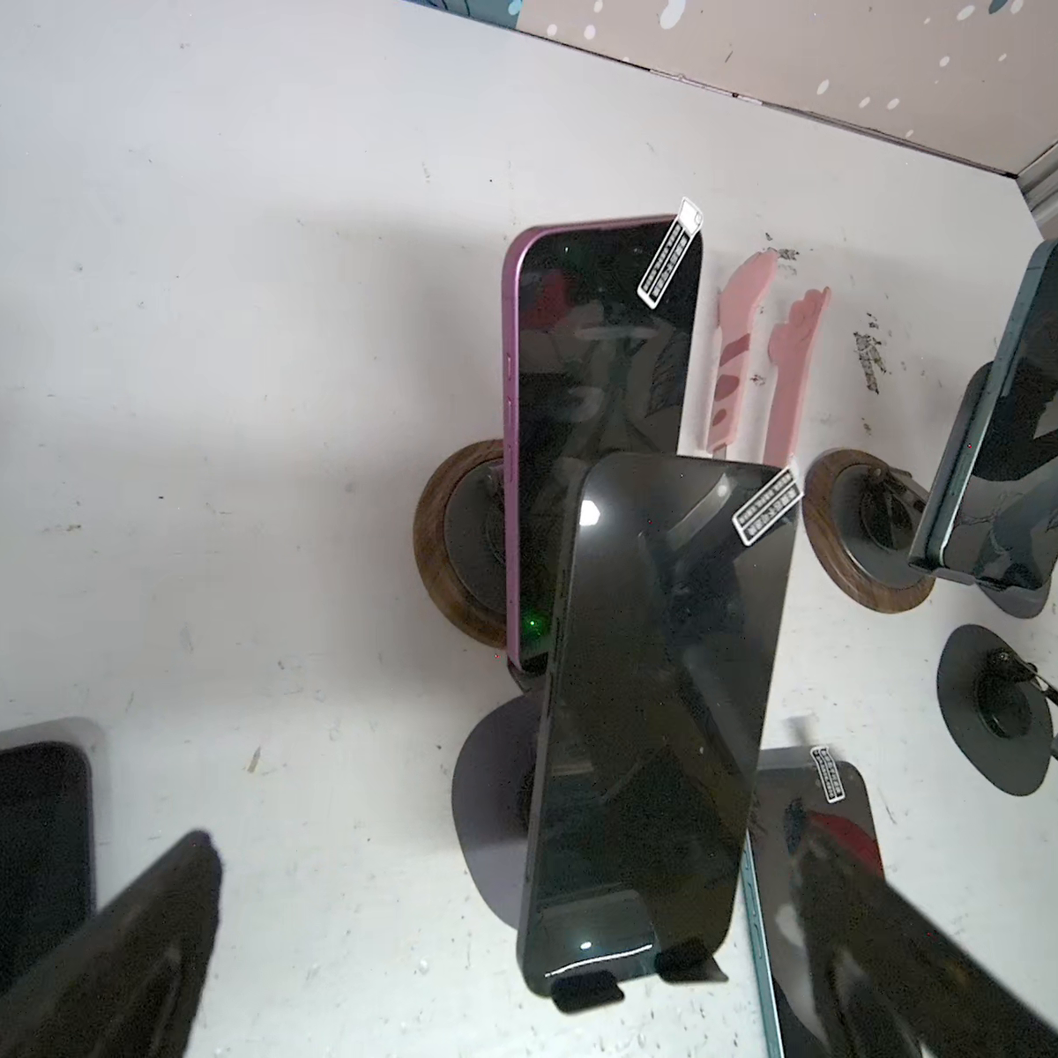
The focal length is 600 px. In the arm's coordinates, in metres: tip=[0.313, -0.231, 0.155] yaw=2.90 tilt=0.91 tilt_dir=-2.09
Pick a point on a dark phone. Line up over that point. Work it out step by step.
Dark phone: pixel (667, 622)
Going straight down, the gripper lands at: (369, 818)
Offset right in the image ≈ 0.062 m
Offset up in the image ≈ 0.047 m
Image right, in the arm's axes = (cos(yaw), sin(yaw)) = (cos(2.90), sin(2.90)) = (-0.971, 0.239)
Image up, in the arm's axes = (-sin(yaw), cos(yaw)) = (-0.239, -0.971)
Move = offset right · image right + offset up · image up = 0.062 · (-0.971, 0.239) + 0.047 · (-0.239, -0.971) = (-0.071, -0.031) m
Goal = tip + move = (0.313, -0.231) + (-0.071, -0.031) = (0.242, -0.262) m
Distance to move = √((-0.071)² + (-0.031)²) = 0.077 m
Lined up already (within 0.02 m)? 0.077 ≥ 0.02, so no
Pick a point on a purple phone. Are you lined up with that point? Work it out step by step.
Purple phone: pixel (597, 354)
Going straight down, the gripper lands at: (369, 818)
Offset right in the image ≈ 0.043 m
Offset up in the image ≈ 0.122 m
Image right, in the arm's axes = (cos(yaw), sin(yaw)) = (cos(2.90), sin(2.90)) = (-0.971, 0.239)
Image up, in the arm's axes = (-sin(yaw), cos(yaw)) = (-0.239, -0.971)
Move = offset right · image right + offset up · image up = 0.043 · (-0.971, 0.239) + 0.122 · (-0.239, -0.971) = (-0.071, -0.108) m
Goal = tip + move = (0.313, -0.231) + (-0.071, -0.108) = (0.242, -0.339) m
Distance to move = √((-0.071)² + (-0.108)²) = 0.129 m
Lined up (within 0.02 m)? 0.129 ≥ 0.02, so no
